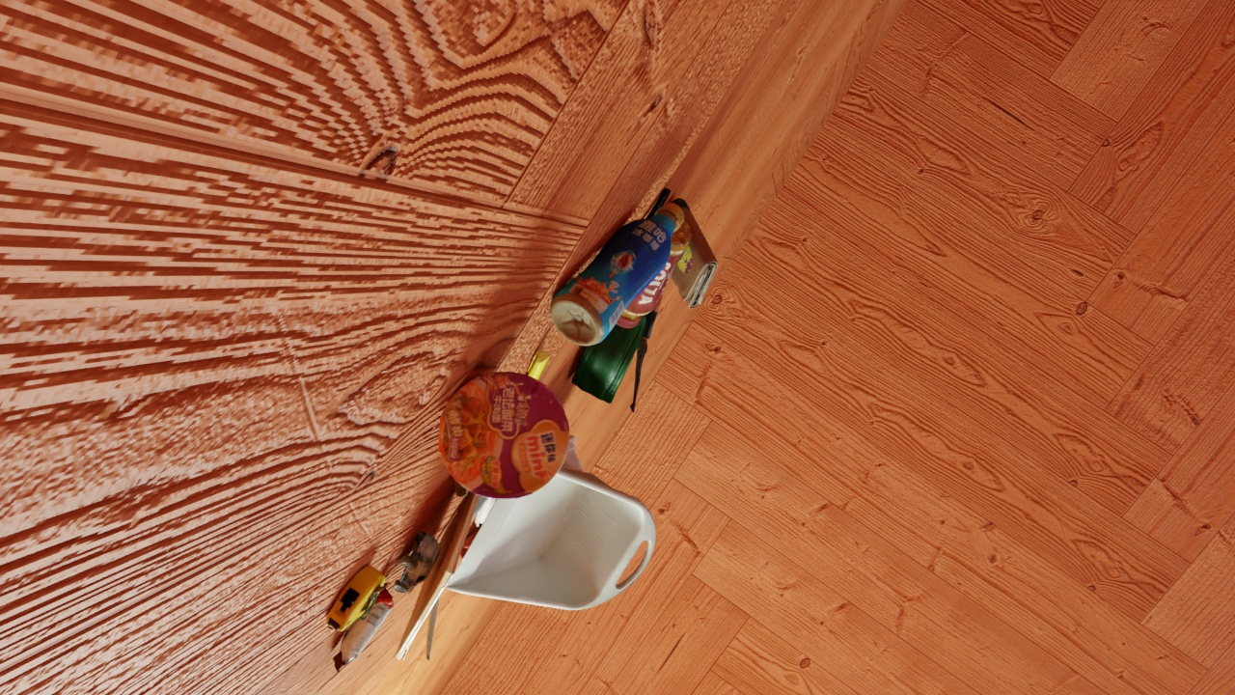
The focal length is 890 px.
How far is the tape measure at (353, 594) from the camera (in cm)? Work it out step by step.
Edge pixels: (378, 569), (333, 629)
True size ≈ 7.2 cm
Apparent size = sqrt((378 - 333)^2 + (629 - 569)^2) = 75 px
Distance = focal length * true size / apparent size = 890 * 7.2 / 75 = 85.4 cm
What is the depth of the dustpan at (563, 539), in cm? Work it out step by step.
Edge pixels: (472, 540), (656, 540)
True size ≈ 26.1 cm
Apparent size = 656 - 472 = 184 px
Distance = focal length * true size / apparent size = 890 * 26.1 / 184 = 126.2 cm
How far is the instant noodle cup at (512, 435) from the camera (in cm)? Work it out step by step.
Edge pixels: (438, 435), (569, 435)
True size ≈ 11.9 cm
Apparent size = 569 - 438 = 131 px
Distance = focal length * true size / apparent size = 890 * 11.9 / 131 = 80.8 cm
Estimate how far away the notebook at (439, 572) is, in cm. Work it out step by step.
Edge pixels: (475, 495), (402, 660)
True size ≈ 20.4 cm
Apparent size = sqrt((475 - 402)^2 + (660 - 495)^2) = 180 px
Distance = focal length * true size / apparent size = 890 * 20.4 / 180 = 100.9 cm
